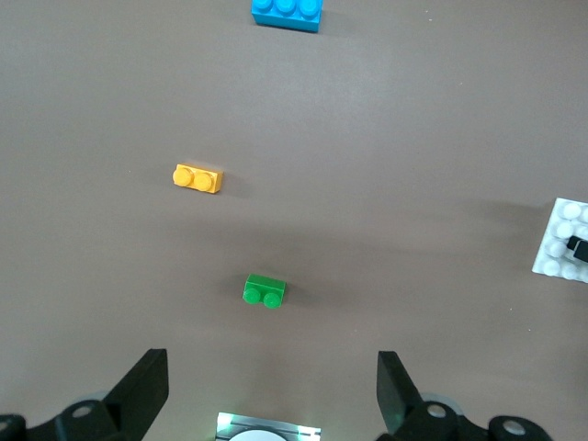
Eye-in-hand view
- What is the maximum extent of the green two-stud brick at (262, 289) in millimetres? No need to be exact.
- Around 62 mm
- Would a 80 mm slot accommodate the green two-stud brick at (262, 289) widthwise?
- Yes
- Compute the norm of the vector from the green two-stud brick at (262, 289) to the block at (292, 14). Give it in millimetres. No need to be exact.
- Around 401 mm
